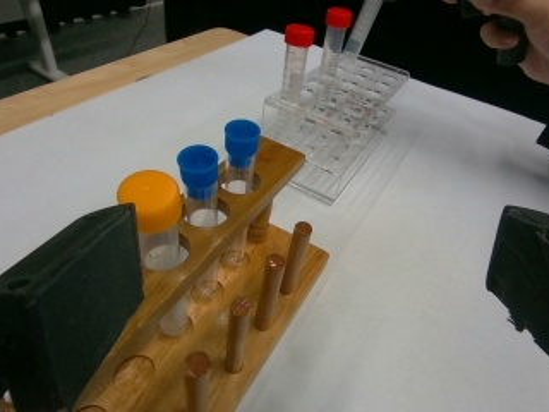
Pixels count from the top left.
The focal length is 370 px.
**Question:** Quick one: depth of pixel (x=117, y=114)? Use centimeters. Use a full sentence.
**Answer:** Along the camera's viewing axis, pixel (x=117, y=114) is 38.9 cm out.

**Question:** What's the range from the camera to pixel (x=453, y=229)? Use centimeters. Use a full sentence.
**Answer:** Pixel (x=453, y=229) appears at a camera distance of 31.9 cm.

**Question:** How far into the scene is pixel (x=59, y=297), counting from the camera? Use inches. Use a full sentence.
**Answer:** In this image, the depth of pixel (x=59, y=297) is roughly 2.4 in.

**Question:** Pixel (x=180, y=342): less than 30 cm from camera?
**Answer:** yes

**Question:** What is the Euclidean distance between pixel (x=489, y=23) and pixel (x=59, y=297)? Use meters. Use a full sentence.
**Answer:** Measured point to point, pixel (x=489, y=23) and pixel (x=59, y=297) are 0.400 m apart.

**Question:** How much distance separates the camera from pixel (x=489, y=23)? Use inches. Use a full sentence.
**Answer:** Pixel (x=489, y=23) has a depth from the camera of 13.1 in.

